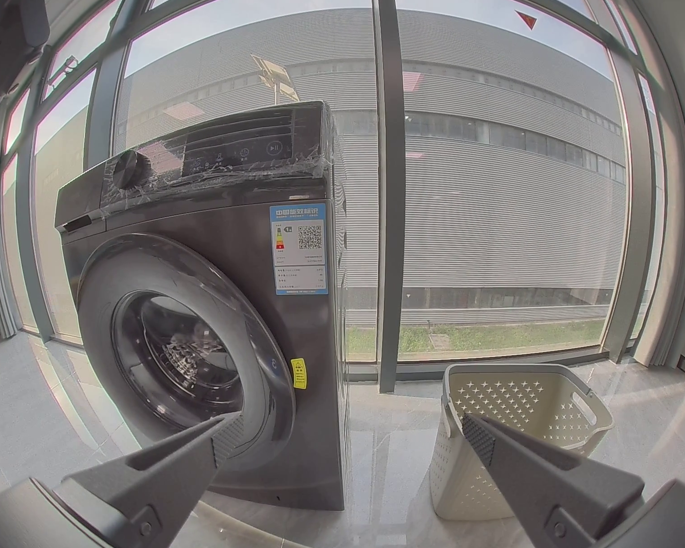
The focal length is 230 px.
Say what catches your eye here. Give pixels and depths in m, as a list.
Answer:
- basket [521,423]: 0.485 m

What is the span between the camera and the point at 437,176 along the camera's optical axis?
77.1 cm

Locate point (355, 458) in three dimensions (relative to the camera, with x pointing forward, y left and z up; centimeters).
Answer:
(58.3, -3.7, -56.2)

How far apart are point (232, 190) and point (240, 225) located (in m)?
0.043

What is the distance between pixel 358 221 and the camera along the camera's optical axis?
0.877m

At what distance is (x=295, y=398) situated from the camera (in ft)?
1.063

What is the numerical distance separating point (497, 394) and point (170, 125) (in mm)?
1594

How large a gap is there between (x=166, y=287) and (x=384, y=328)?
0.697 metres

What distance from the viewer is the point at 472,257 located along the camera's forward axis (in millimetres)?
841

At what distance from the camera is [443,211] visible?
0.804 metres

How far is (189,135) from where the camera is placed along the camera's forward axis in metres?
0.251

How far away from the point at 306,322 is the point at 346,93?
904 mm

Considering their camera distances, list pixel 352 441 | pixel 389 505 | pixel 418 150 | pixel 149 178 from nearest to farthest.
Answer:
pixel 149 178 → pixel 389 505 → pixel 352 441 → pixel 418 150

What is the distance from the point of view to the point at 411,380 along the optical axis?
95.3 centimetres

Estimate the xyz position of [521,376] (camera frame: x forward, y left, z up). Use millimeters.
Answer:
(475, -468, -258)

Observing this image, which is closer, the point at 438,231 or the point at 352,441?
the point at 352,441

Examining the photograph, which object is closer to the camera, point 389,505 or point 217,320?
point 217,320

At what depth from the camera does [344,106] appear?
31.38 inches
